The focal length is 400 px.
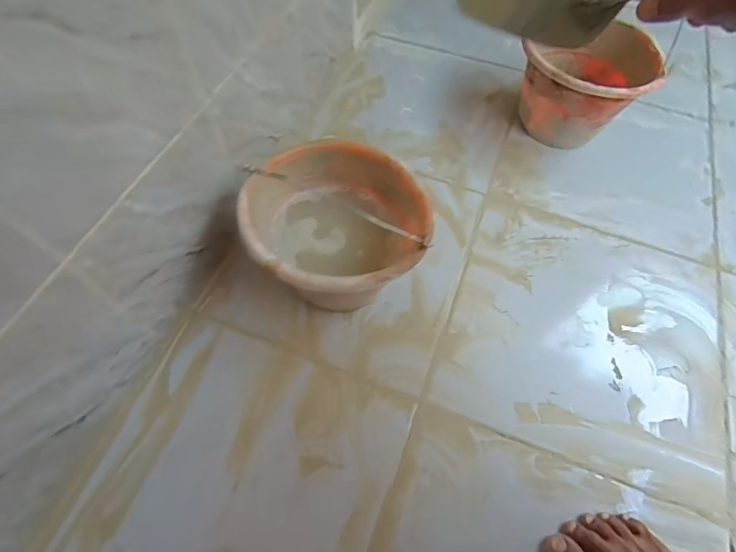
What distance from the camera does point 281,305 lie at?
2.012 ft

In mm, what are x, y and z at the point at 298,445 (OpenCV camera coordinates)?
(-88, 215, 511)

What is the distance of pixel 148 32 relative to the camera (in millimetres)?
397

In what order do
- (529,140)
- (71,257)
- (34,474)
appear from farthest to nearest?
1. (529,140)
2. (34,474)
3. (71,257)

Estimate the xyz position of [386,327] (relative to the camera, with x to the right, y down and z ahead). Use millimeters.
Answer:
(28, 77, 598)

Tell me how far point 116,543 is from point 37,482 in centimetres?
11.0

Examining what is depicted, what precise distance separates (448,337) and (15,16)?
21.88 inches

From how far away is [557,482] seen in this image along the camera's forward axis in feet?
1.664

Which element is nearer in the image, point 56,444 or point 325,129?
point 56,444

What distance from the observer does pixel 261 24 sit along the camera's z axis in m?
0.553

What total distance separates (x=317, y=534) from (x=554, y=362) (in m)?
0.391

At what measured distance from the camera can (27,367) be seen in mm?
388

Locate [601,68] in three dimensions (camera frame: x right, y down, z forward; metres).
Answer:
(0.464, -0.413, 0.798)

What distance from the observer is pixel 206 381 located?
0.560 m

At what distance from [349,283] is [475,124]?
518 millimetres

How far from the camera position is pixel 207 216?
0.567 m

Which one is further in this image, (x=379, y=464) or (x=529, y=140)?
(x=529, y=140)

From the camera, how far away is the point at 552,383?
0.567 meters

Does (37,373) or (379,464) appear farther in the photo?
(379,464)

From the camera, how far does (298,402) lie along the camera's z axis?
21.18 inches

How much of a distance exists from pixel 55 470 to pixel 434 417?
1.472 ft

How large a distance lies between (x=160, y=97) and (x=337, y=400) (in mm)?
416

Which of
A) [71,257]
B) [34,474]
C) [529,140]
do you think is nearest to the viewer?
[71,257]
